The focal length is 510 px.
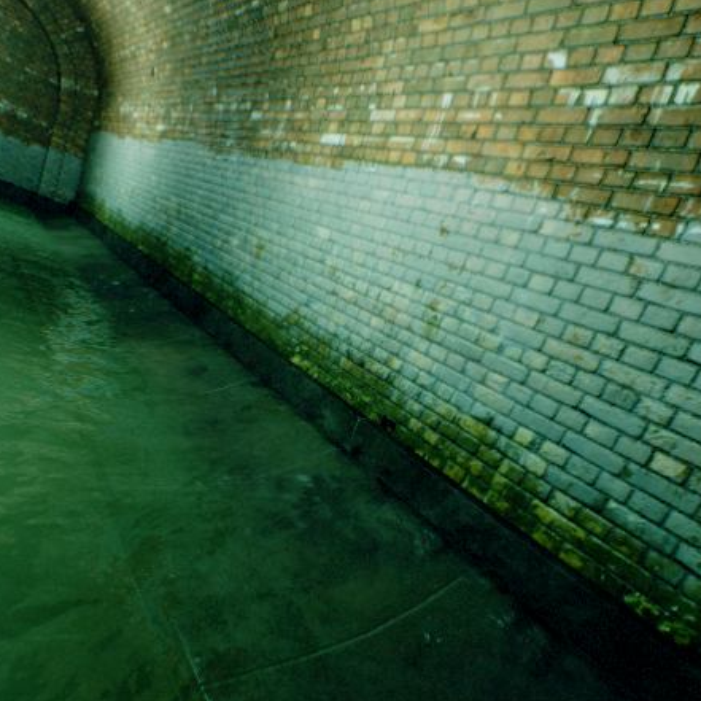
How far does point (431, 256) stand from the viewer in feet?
10.8

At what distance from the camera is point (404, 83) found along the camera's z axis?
379cm

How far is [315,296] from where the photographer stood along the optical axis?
4196 mm

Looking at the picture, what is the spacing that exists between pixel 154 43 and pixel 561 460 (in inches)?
353

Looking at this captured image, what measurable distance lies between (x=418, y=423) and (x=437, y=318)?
25.7 inches

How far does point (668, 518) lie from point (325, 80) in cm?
429

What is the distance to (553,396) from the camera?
8.01ft

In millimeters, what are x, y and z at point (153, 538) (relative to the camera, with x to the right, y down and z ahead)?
(-884, 852, 2251)

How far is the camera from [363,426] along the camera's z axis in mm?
3273

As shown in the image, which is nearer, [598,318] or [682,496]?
[682,496]

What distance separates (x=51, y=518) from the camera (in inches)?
91.6

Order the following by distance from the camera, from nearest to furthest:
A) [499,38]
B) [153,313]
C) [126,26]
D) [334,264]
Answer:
[499,38] → [334,264] → [153,313] → [126,26]

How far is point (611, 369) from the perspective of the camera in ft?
7.42

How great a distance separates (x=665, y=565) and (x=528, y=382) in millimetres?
1011

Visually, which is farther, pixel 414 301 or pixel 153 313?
pixel 153 313

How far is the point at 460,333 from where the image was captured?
297 centimetres

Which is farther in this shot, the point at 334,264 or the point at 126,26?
the point at 126,26

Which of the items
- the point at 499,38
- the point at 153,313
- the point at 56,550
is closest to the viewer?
the point at 56,550

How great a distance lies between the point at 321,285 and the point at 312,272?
204 millimetres

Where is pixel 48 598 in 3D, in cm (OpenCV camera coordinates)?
(-113, 94, 187)

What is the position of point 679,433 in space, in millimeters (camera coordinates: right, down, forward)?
(1339, 341, 1991)

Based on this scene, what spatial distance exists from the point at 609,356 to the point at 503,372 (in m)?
0.56

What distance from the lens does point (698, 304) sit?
6.74 ft
